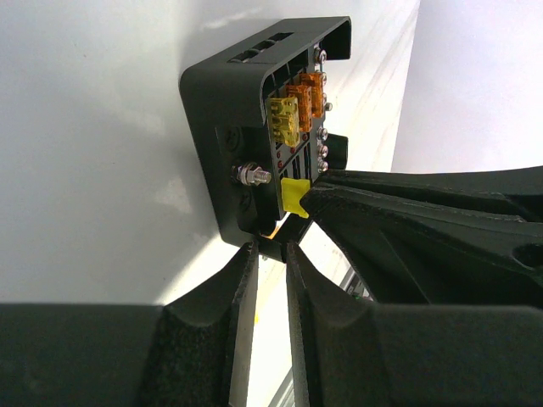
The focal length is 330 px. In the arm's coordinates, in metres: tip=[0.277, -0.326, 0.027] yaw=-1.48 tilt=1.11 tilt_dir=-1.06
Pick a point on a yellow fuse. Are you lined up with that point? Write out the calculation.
Yellow fuse: pixel (285, 123)
Going straight down, the gripper lands at: (257, 244)
Error right in the picture ≈ 0.007 m
Error up in the picture ≈ 0.055 m
Picture right, in the arm's axes = (cos(yaw), sin(yaw)) = (cos(-1.48), sin(-1.48)) = (0.091, -0.996)
Picture up, in the arm's axes = (-sin(yaw), cos(yaw)) = (0.996, 0.091)
Move = error right × picture right + error up × picture up = 0.007 × (0.091, -0.996) + 0.055 × (0.996, 0.091) = (0.055, -0.002) m
Goal = tip + move = (0.277, -0.326) + (0.055, -0.002) = (0.332, -0.328) m
Distance to move = √(0.055² + (-0.002)²) = 0.055 m
Lined up (within 0.02 m)? 0.055 ≥ 0.02, so no
